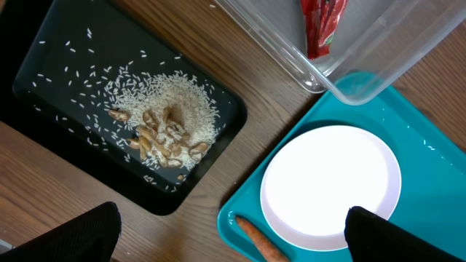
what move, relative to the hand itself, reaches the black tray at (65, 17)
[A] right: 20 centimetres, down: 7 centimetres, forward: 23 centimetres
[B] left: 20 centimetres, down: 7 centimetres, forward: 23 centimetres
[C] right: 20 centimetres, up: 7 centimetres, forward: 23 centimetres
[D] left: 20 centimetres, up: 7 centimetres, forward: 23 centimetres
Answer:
D
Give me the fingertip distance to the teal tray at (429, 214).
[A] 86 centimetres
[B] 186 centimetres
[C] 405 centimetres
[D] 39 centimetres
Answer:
D
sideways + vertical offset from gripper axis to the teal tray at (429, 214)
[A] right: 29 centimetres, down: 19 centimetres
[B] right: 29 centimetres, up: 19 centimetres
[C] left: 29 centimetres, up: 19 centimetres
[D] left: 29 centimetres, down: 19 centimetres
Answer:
A
